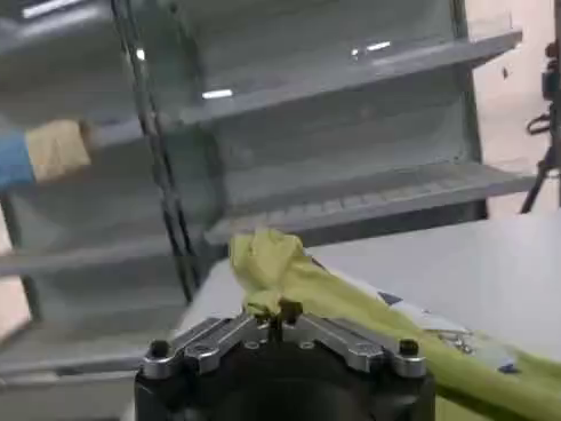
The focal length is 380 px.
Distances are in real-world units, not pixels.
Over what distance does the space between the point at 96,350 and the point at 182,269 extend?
53.1 cm

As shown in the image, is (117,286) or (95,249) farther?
(117,286)

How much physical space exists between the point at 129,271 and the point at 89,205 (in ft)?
1.046

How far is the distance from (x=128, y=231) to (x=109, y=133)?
0.393 m

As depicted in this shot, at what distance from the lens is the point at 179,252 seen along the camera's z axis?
1.023m

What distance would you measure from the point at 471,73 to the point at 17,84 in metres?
1.680

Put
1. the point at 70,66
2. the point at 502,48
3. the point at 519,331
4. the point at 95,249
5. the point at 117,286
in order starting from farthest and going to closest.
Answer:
the point at 117,286 → the point at 70,66 → the point at 95,249 → the point at 502,48 → the point at 519,331

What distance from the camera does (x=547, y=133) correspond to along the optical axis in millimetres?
1292

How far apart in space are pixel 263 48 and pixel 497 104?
83.3 centimetres

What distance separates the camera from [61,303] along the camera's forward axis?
1560mm

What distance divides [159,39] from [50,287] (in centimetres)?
115.7

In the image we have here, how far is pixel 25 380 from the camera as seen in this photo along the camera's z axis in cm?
121.2

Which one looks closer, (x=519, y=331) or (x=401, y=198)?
(x=519, y=331)

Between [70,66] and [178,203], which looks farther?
[70,66]

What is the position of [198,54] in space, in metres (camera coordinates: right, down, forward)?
(-0.305, -0.574, 1.372)

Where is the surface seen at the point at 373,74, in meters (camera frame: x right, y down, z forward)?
(0.236, -0.349, 0.997)

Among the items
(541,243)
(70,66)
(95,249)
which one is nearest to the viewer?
(541,243)

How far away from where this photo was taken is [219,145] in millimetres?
1415

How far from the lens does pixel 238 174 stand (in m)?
1.431

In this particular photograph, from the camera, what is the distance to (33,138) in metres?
1.079

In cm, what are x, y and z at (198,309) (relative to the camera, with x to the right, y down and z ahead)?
(-11.2, 13.4, 50.3)

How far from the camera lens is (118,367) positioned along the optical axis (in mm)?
1175

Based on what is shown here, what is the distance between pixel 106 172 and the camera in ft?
4.781
